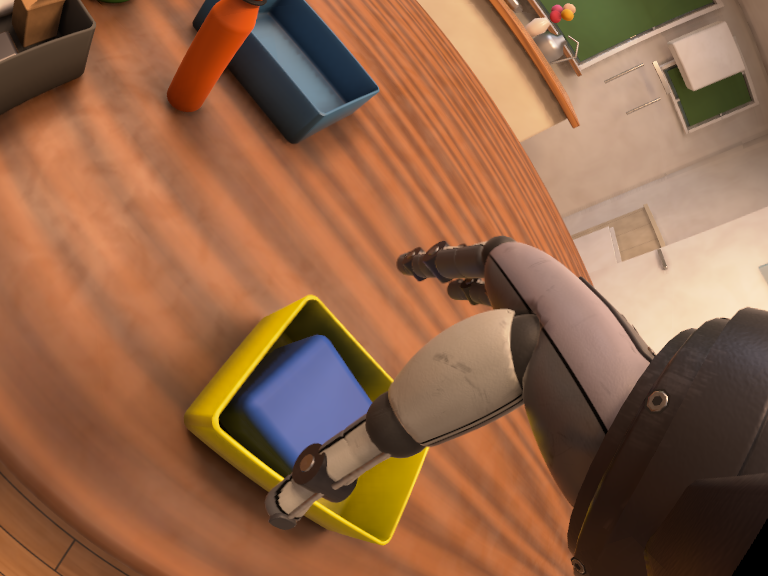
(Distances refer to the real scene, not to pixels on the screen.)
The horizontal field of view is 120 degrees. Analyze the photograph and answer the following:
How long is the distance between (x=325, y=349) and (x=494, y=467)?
32.3cm

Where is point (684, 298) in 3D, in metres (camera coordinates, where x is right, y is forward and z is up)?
(1.739, 1.629, -0.061)

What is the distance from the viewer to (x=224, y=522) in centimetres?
18.2

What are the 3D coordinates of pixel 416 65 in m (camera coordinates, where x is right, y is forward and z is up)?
(0.062, 0.616, 0.428)

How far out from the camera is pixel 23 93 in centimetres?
13.4

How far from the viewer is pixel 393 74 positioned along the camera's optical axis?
52.8cm

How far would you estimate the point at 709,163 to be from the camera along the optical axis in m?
2.385

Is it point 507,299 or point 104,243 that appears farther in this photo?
point 104,243

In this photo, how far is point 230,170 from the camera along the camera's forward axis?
0.265m

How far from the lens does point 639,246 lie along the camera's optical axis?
7.530ft

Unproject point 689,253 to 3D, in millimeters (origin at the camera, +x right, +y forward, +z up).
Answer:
(1993, 1810, 225)

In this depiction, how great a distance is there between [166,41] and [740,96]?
4.099m

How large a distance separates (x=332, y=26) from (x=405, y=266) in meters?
0.475

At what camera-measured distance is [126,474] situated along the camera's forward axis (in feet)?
0.498

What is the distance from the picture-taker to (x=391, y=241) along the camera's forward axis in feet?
1.268

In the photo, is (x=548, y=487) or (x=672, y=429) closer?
(x=672, y=429)

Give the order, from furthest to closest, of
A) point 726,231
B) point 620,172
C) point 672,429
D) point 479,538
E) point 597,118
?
point 620,172
point 597,118
point 726,231
point 479,538
point 672,429

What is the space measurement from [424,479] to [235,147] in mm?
343

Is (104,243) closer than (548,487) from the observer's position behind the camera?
Yes

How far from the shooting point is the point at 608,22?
2.140 meters

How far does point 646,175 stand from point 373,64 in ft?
11.935

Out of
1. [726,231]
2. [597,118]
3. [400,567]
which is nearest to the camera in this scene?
[400,567]

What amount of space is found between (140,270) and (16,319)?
87 millimetres
